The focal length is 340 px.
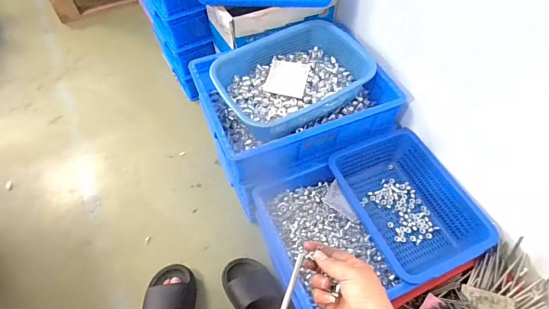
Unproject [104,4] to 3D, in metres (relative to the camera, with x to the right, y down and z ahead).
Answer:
(-0.720, -0.634, 1.434)

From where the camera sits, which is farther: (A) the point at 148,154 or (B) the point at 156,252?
(A) the point at 148,154

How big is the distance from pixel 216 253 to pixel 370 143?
478 millimetres

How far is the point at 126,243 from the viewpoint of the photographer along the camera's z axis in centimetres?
85.8

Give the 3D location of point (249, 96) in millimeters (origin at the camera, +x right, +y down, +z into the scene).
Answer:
(-59, -134, 783)

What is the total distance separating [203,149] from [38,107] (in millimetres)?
607

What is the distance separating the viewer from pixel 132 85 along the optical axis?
121.0cm

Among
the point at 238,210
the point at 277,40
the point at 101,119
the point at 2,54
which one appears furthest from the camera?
the point at 2,54

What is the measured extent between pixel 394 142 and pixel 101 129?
89.9 centimetres

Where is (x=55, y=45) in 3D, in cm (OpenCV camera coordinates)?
(-84.2, -41.9, 129.9)

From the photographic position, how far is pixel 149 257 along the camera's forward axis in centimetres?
85.8

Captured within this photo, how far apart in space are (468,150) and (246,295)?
0.74 meters

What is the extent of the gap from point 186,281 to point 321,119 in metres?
0.48

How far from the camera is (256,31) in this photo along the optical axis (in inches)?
31.90

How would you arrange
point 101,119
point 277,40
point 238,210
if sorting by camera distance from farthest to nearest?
point 101,119 → point 238,210 → point 277,40

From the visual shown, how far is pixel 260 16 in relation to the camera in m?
0.80

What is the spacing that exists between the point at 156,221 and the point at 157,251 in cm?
8.1

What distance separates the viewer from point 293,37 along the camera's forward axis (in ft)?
2.82

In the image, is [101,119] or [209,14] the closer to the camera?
[209,14]

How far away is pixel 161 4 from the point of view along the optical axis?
2.907ft

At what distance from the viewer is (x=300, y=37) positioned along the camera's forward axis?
86.6 centimetres

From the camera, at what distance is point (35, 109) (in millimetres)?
1134

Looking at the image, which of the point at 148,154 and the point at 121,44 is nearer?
the point at 148,154
